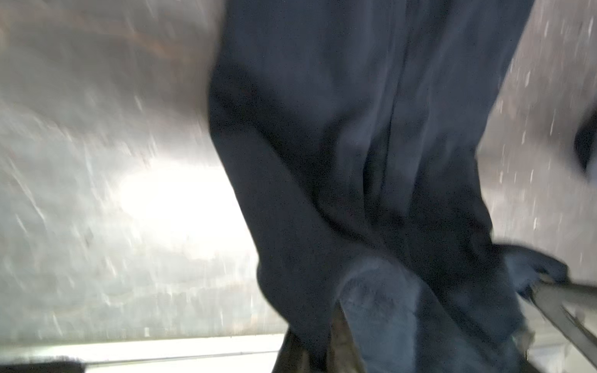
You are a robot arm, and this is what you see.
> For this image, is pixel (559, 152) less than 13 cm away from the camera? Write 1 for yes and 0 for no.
0
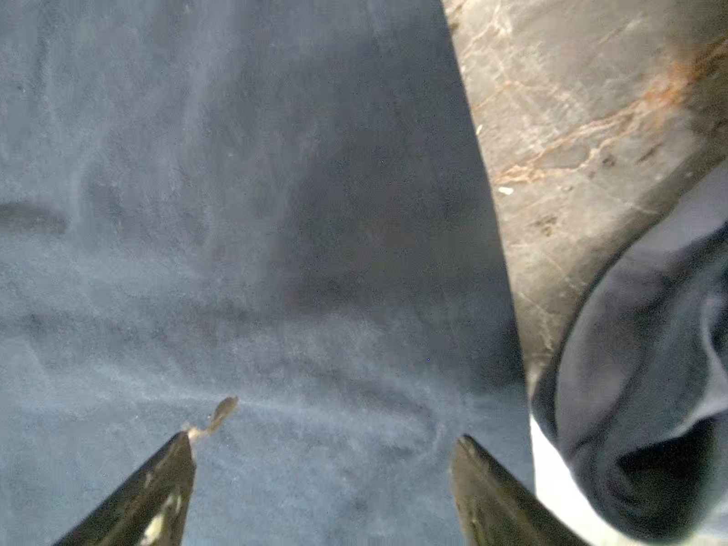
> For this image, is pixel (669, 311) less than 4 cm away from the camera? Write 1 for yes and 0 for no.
0
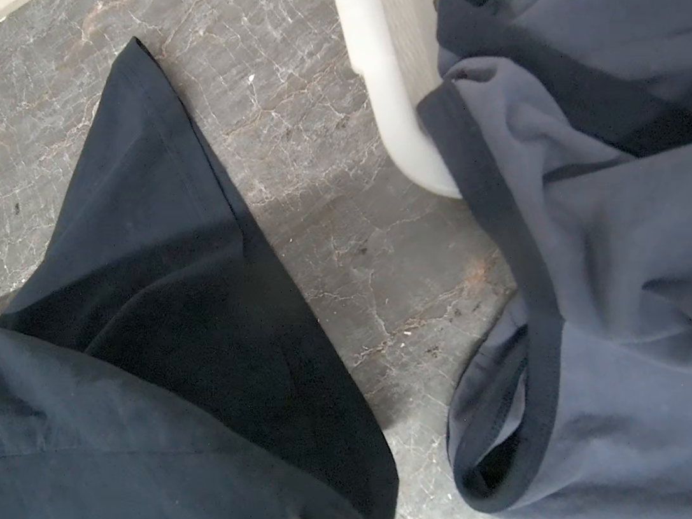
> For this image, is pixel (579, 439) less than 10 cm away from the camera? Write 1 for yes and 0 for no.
0
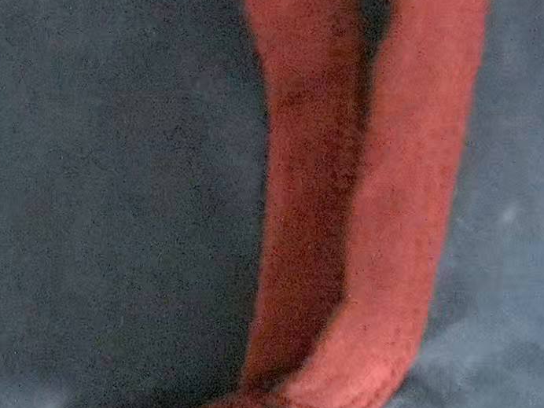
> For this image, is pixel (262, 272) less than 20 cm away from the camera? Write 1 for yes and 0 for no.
1
